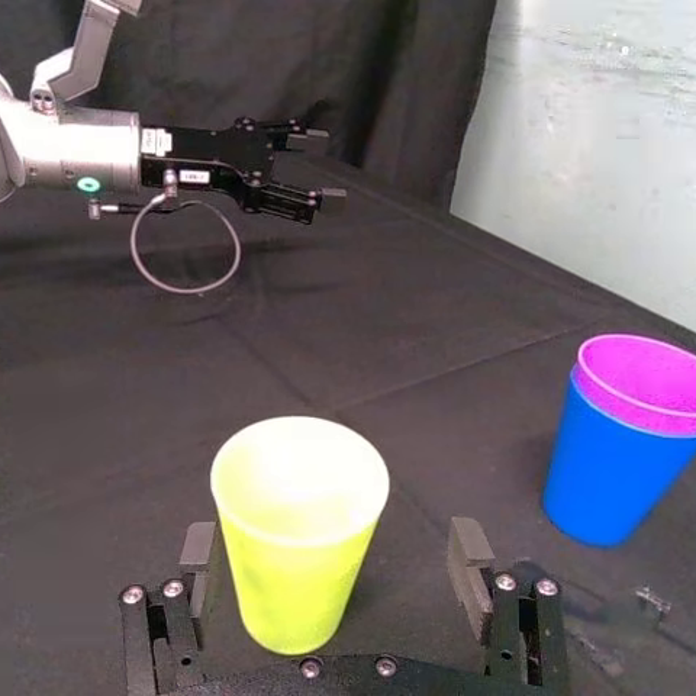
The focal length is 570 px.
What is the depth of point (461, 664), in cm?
23.0
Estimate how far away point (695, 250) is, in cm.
70.2
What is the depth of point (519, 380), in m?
0.41
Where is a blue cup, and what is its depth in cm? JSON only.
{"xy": [612, 470], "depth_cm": 25.4}
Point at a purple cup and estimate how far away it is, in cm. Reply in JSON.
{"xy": [647, 383], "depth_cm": 28.5}
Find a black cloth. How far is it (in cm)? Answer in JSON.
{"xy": [51, 402], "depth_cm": 36.0}
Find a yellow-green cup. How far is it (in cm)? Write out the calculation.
Location: (299, 485)
Opposite edges: (245, 625), (323, 420)
Size in pixels = √((323 - 245)² + (625 - 420)²) = 219 px
Physical size ≈ 9.0 cm
Distance from the camera = focal length × physical size / size in pixels = 570 × 9.0 / 219 = 23.4 cm
